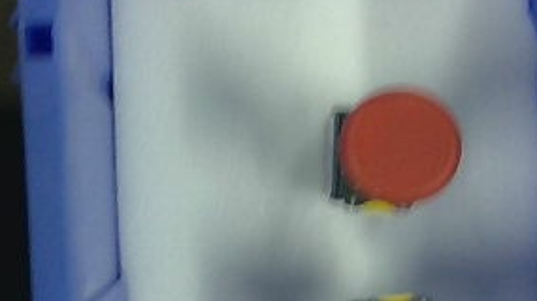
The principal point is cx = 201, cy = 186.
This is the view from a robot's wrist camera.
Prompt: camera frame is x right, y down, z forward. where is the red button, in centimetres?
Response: 6.2, -1.4, 27.3

